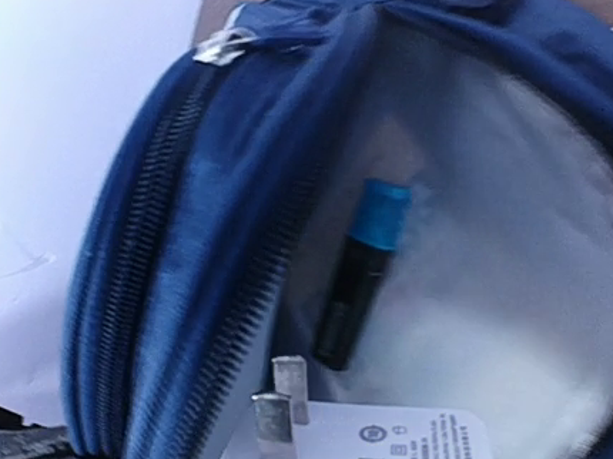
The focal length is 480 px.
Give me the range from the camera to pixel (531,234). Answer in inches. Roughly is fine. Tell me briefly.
Roughly 7 in from the viewpoint.

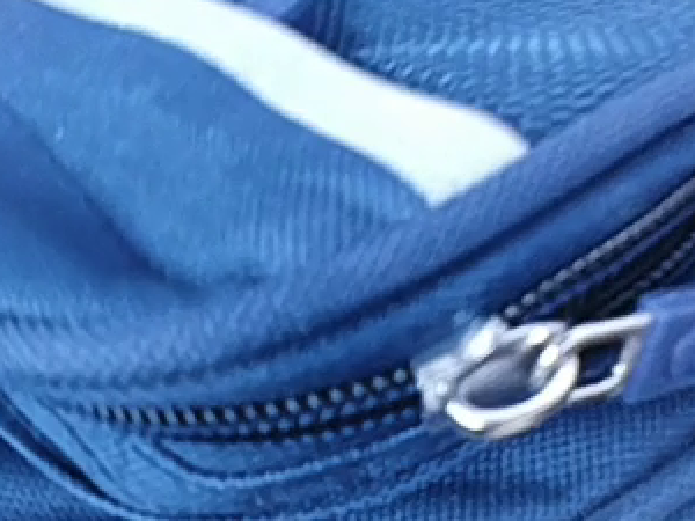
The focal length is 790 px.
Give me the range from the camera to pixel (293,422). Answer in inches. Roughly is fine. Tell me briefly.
Roughly 3 in from the viewpoint.

